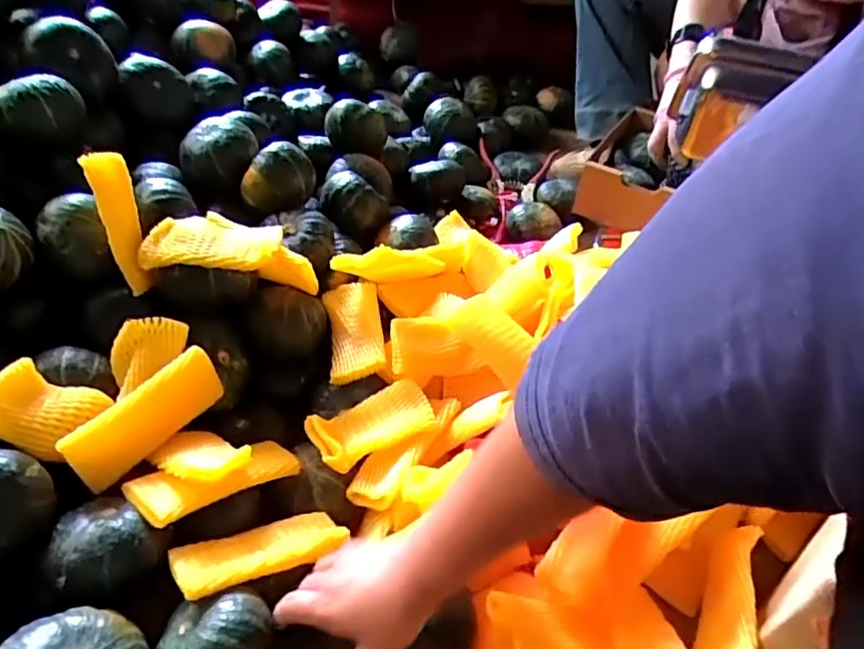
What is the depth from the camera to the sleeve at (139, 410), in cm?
54.2
